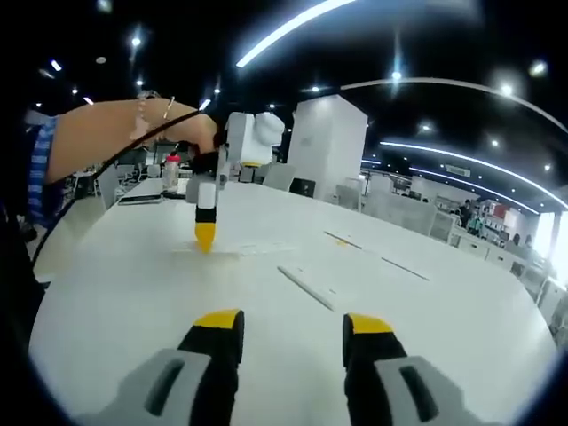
(1) what depth is the spot at pixel (431, 170) at
Solution: 3.77 m
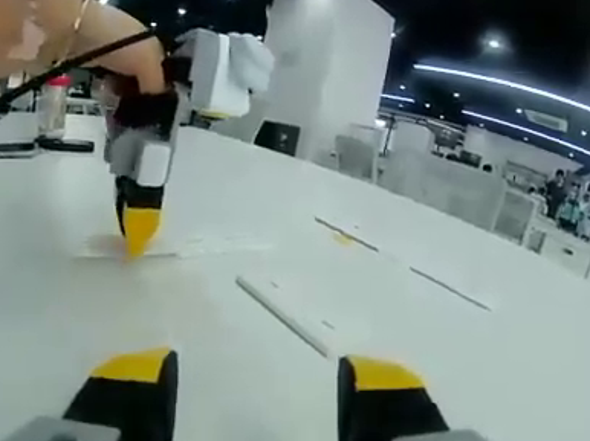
(2) what depth is the spot at pixel (382, 286) at
Solution: 0.27 m
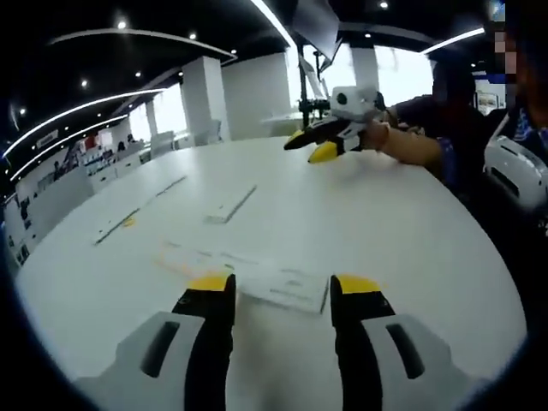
(3) what depth is the spot at pixel (226, 262) at
Solution: 0.17 m
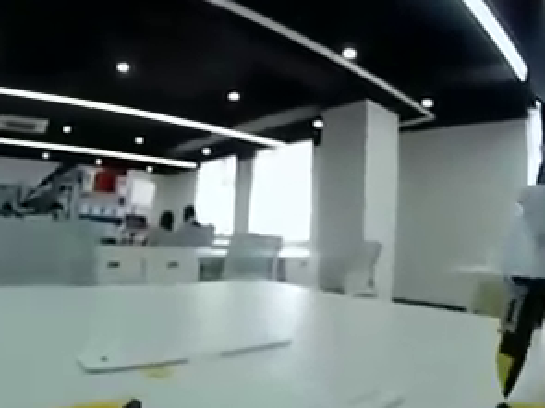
(4) what depth is the spot at pixel (45, 353) at
Solution: 0.45 m
